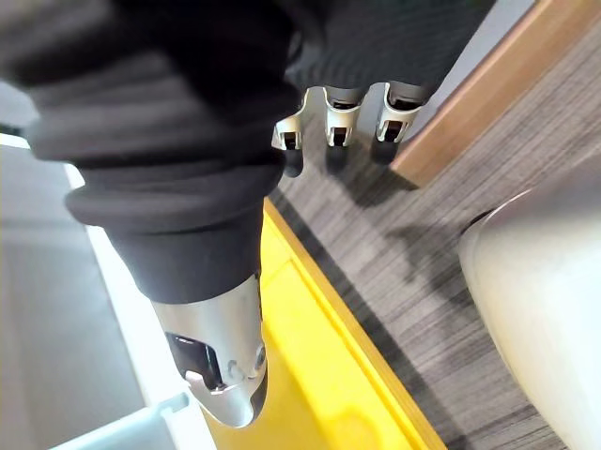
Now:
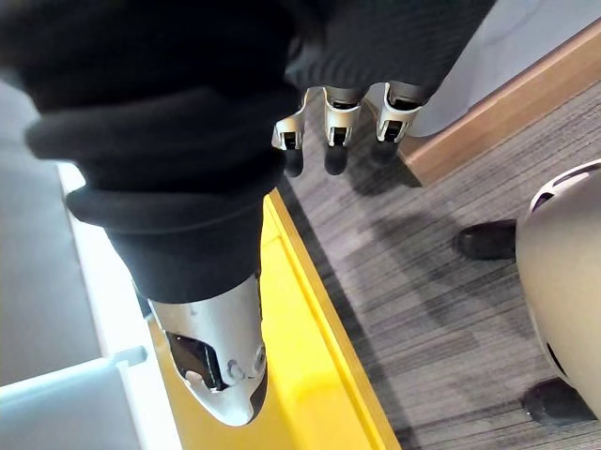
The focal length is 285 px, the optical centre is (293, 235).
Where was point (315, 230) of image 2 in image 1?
[327, 249]
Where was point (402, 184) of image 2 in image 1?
[400, 189]
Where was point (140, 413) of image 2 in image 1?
out of view
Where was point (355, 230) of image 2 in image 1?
[365, 241]
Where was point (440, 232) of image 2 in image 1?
[448, 228]
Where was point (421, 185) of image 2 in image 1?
[418, 186]
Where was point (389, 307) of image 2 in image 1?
[414, 311]
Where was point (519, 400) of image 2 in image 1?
hidden
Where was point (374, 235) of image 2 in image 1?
[384, 243]
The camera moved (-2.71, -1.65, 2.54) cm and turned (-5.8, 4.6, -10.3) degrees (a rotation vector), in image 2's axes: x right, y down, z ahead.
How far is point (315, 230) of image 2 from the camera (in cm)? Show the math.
Same point in image 1: (327, 249)
Lens distortion: small
With the camera's turn undone = (327, 249) rotated by (5.8, -4.6, 10.3) degrees = (304, 224)
Disparity in x = 304 - 315 = -11 px
Pixels from centre = 304 - 293 = 11 px
Depth = (focal length * move right - pixels from centre * move ahead) / disparity = (285 * (-2.71) - 11 * 2.54) / (-11) = (-772.35 - 27.94) / (-11) = -800.29 / (-11) = 72.8 cm
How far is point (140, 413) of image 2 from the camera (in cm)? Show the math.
Same point in image 1: out of view, so can't triangulate
Depth by eye: about 91.5 cm
